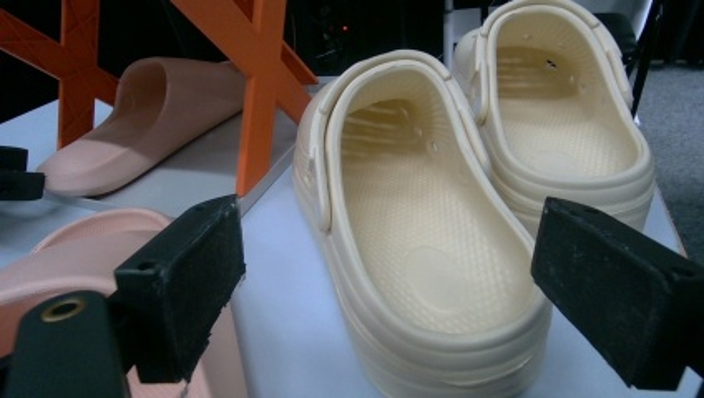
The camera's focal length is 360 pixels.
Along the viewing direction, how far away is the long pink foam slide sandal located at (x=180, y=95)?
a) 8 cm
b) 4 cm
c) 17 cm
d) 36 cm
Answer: d) 36 cm
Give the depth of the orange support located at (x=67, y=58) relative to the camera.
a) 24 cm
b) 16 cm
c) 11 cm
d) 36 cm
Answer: d) 36 cm
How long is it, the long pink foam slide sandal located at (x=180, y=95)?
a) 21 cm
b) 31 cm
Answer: a) 21 cm
